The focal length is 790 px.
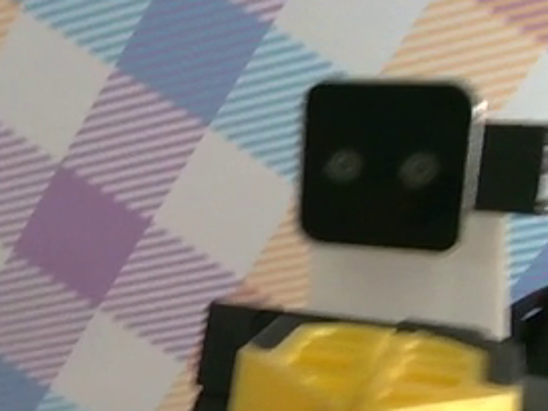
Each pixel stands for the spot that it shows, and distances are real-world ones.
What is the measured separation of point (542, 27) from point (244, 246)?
266 mm

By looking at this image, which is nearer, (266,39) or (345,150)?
(345,150)

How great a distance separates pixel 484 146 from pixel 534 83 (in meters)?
0.445

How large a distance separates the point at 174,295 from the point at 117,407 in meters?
0.114

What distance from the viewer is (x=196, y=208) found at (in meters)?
0.639

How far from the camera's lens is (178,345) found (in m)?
0.653

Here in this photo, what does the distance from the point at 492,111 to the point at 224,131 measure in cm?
19.8

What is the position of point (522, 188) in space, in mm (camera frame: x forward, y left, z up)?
(200, -58, 3)

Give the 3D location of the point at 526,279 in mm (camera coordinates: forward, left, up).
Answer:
(637, -192, -58)

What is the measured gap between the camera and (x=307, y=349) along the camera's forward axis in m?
0.152

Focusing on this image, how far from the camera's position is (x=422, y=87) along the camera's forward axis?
7.75 inches

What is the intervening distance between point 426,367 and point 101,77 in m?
0.525

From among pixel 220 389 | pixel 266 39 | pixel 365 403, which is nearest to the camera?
pixel 365 403

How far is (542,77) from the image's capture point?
0.616m

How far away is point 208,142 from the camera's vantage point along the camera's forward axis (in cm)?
63.2

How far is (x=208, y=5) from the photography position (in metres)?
0.619

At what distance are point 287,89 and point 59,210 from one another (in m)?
0.207

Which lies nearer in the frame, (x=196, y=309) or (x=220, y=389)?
(x=220, y=389)

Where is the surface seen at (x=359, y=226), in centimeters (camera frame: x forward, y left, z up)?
(20.5, -2.1, -0.6)

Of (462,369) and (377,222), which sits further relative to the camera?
(377,222)

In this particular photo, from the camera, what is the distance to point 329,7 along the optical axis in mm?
615

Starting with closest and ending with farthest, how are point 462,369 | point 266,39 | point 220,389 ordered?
1. point 462,369
2. point 220,389
3. point 266,39

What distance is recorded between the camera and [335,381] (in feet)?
0.437
